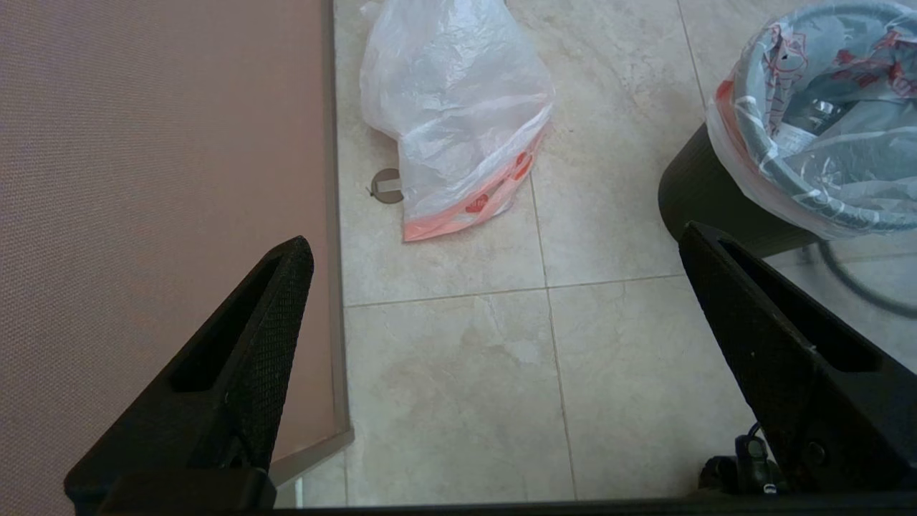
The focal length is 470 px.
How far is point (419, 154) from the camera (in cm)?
63.0
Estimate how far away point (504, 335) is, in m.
0.67
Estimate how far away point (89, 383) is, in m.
0.27
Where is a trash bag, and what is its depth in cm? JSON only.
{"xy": [456, 90], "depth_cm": 62.1}
